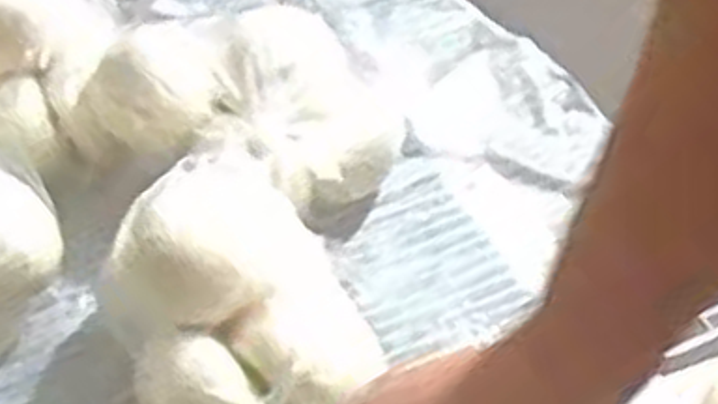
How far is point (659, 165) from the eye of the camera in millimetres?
382

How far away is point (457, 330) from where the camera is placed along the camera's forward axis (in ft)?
2.643

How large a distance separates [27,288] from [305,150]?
219 millimetres

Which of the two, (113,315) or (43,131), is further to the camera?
(43,131)

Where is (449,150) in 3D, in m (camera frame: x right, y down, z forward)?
(0.067, -0.038, 0.945)

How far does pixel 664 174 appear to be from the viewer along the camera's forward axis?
383mm

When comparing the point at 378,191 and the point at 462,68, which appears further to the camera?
the point at 462,68

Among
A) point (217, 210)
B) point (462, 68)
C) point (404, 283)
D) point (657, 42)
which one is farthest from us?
point (462, 68)

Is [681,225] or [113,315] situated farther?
[113,315]

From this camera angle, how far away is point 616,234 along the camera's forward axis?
389 millimetres

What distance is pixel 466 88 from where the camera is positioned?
0.997 meters

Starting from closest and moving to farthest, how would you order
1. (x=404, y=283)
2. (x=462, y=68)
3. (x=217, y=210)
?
(x=217, y=210)
(x=404, y=283)
(x=462, y=68)

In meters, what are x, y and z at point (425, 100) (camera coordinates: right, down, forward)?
(0.051, -0.079, 0.989)

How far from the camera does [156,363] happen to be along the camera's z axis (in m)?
0.710

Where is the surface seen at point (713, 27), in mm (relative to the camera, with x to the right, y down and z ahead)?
(102, -50, 374)

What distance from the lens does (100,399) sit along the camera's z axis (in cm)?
77.6

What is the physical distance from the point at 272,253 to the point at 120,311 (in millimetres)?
97

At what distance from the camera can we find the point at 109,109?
2.816ft

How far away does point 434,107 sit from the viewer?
3.223 ft

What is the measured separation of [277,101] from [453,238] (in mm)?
154

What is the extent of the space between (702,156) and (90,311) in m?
0.549

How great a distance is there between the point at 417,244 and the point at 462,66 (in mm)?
198

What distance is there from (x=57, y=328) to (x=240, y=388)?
8.20 inches
